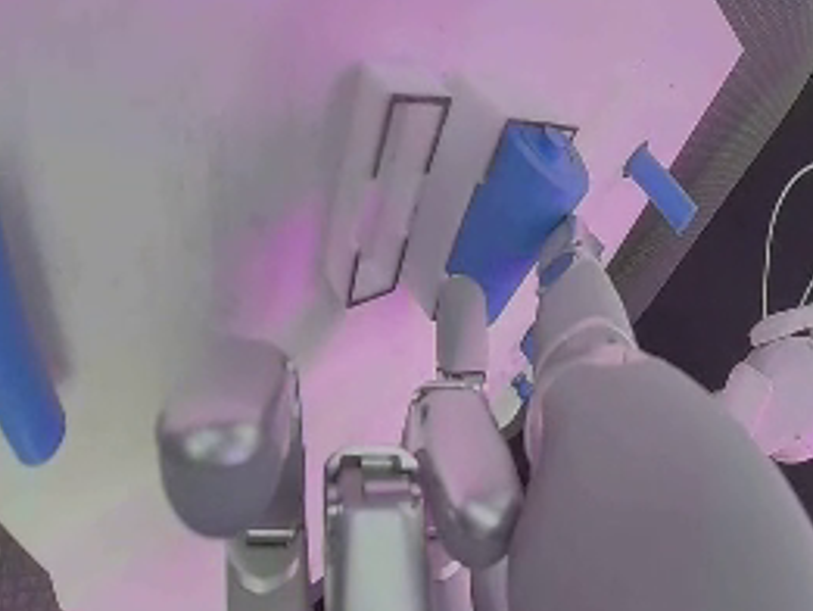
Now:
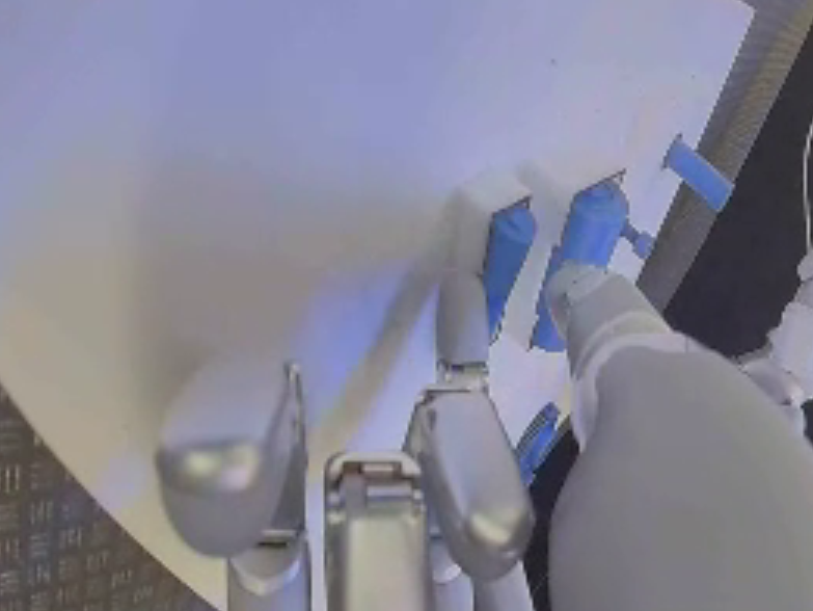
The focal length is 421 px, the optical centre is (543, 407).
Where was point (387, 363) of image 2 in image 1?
[247, 272]
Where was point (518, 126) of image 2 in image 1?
[454, 21]
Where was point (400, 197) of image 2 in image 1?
[281, 40]
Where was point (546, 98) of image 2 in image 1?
[495, 4]
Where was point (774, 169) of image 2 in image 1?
[735, 237]
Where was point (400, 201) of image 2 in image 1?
[281, 44]
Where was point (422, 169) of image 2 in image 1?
[316, 15]
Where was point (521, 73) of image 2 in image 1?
out of view
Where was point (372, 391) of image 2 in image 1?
[224, 303]
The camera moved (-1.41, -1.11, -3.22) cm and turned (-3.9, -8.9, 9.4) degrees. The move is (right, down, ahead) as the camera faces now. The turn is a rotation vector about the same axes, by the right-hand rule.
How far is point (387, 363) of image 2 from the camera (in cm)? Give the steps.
Same point in image 1: (247, 272)
Lens distortion: too large to triangulate
Depth by eye ≈ 13.1 cm
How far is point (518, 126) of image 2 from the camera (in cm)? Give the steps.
Same point in image 1: (454, 21)
Lens distortion: too large to triangulate
Depth by eye ≈ 11.8 cm
